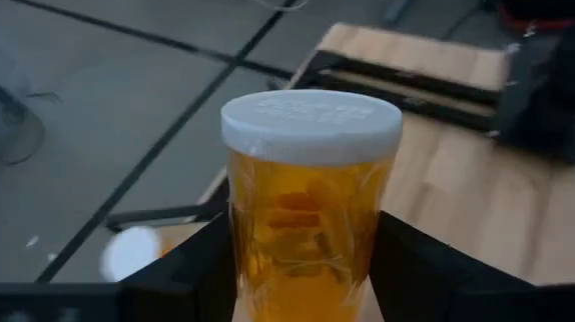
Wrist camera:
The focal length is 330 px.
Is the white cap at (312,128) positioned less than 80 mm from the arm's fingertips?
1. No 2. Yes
2

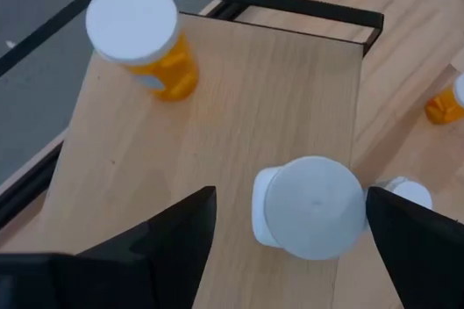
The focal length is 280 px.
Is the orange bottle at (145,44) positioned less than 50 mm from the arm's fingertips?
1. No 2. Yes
1

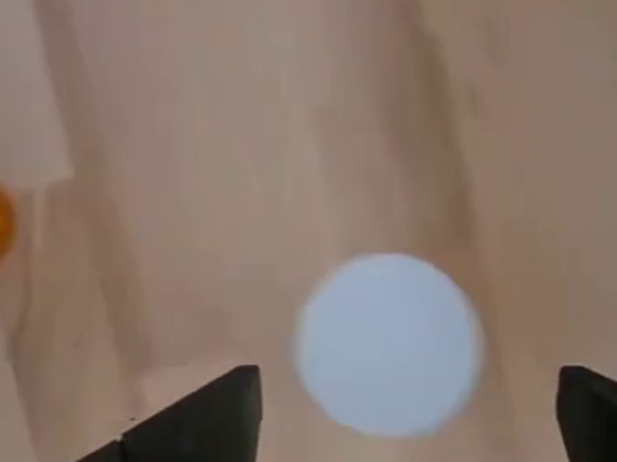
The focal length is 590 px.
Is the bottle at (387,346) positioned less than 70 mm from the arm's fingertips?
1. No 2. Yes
2

